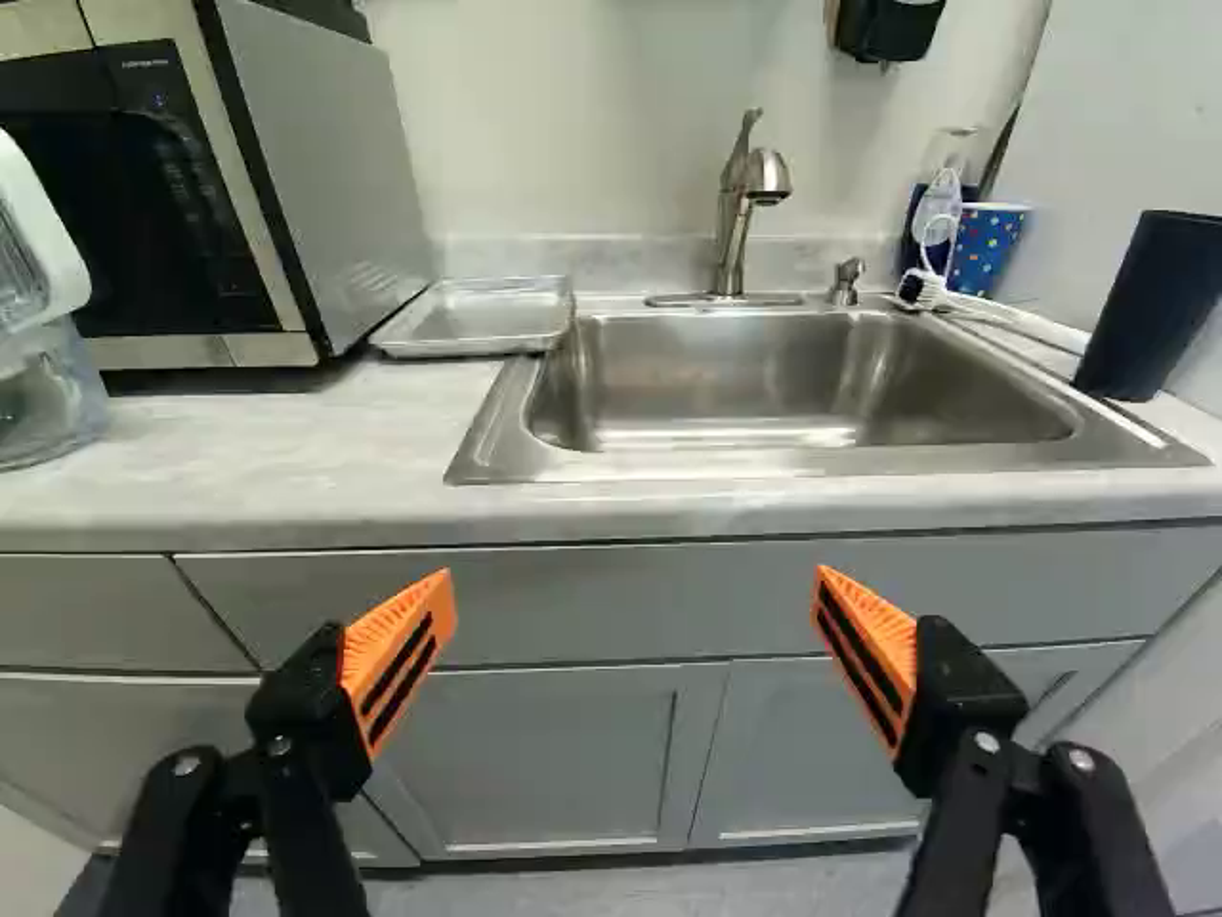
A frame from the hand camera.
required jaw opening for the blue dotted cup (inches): 3
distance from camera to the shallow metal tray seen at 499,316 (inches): 27
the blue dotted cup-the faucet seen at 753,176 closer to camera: faucet
